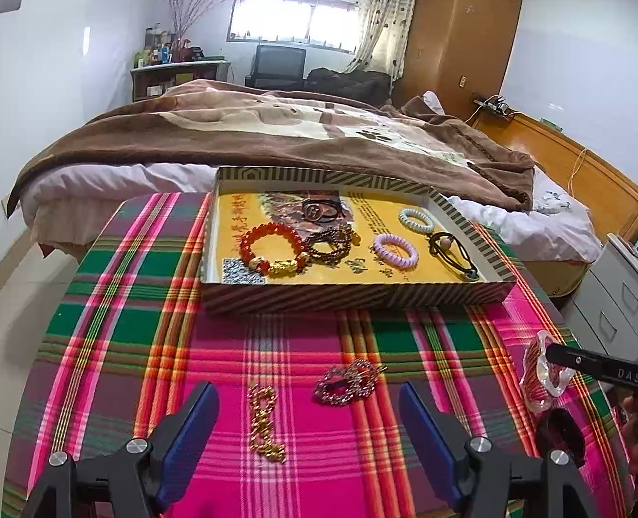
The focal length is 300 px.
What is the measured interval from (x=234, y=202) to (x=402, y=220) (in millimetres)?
218

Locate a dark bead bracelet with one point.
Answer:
(331,246)

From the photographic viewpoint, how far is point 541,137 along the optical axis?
4.328ft

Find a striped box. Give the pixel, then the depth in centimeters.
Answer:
(352, 297), 23.6 centimeters

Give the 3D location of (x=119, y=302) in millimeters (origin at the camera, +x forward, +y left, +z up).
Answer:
(210, 168, -30)

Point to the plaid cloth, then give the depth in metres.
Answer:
(120,314), 0.200 metres

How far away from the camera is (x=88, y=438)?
0.118 metres

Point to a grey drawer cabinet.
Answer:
[625, 300]

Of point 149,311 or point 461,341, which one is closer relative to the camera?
point 149,311

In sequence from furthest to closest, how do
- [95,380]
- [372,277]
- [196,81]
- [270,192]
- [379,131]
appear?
[196,81] → [379,131] → [270,192] → [372,277] → [95,380]

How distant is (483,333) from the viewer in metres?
0.258

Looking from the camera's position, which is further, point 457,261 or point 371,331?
point 457,261

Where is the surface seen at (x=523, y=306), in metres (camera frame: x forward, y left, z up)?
(0.311, -0.260, -0.049)

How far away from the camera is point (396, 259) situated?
30.6 cm

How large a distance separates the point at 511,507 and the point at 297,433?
0.170 metres

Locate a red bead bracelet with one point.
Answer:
(270, 249)

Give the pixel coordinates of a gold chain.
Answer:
(266, 423)

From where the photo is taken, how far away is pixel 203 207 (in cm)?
34.7

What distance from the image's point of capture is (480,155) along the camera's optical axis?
1273 mm

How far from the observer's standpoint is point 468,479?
0.056 metres

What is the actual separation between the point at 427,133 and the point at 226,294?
1625mm

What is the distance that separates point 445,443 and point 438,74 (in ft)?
7.490

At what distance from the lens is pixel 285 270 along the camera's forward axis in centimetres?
26.6
